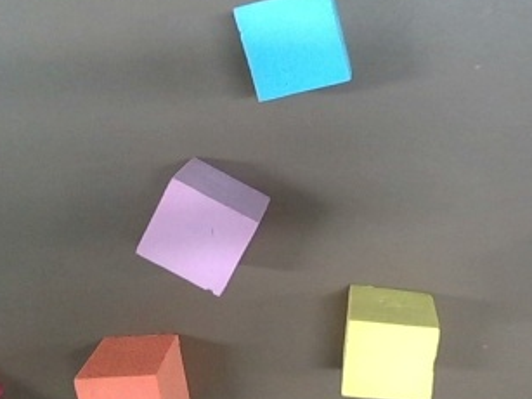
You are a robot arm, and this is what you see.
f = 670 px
**Question:** If y increases upward from the bottom of the image, is the y of the pink cube at (207, 215) minus the y of the orange block at (134, 377) negative or positive?
**Answer:** Positive

**Question:** Printing this photo line by line beginning at the top, would the orange block at (134, 377) start printing earlier than the pink cube at (207, 215)?
**Answer:** No

**Question:** Is the yellow block at (392, 333) closer to the image's right edge than to its left edge?
**Answer:** Yes

**Question:** In standard pixel coordinates, does the pink cube at (207, 215) have a larger x-coordinate than the yellow block at (392, 333)?
**Answer:** No

**Question:** With x increasing rightward, is the step dx from the image centre to the orange block at (134, 377) positive?
**Answer:** No

